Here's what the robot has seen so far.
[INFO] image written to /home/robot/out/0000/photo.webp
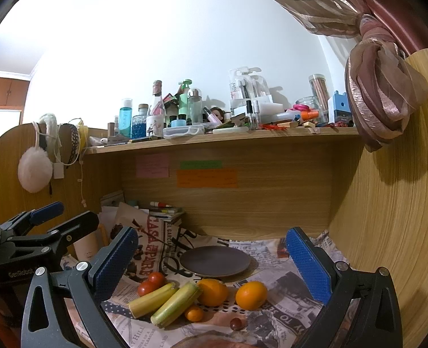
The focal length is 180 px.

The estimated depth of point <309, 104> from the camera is 37.3cm.
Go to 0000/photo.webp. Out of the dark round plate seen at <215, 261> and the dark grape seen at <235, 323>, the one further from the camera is the dark round plate.
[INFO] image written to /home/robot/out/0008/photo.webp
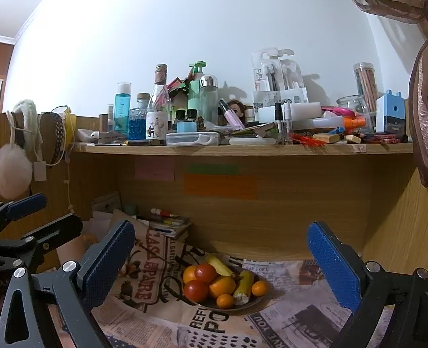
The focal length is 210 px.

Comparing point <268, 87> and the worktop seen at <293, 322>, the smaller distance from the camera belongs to the worktop seen at <293, 322>.
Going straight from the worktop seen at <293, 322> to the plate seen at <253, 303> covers 9.5cm.
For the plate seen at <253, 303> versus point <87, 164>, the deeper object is point <87, 164>.
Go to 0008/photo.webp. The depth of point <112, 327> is 27.3cm.
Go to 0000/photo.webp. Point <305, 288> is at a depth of 29.4cm.
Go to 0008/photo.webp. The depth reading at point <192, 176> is 57.5cm.
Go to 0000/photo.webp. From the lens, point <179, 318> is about 24.0cm away.
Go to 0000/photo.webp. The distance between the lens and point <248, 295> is 25.5cm.
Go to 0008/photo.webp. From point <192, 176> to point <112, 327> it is 43.6cm.
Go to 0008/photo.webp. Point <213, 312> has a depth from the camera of 36.3cm.
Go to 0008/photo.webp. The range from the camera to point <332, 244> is 8.1cm.
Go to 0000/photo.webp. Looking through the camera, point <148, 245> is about 49.0cm away.
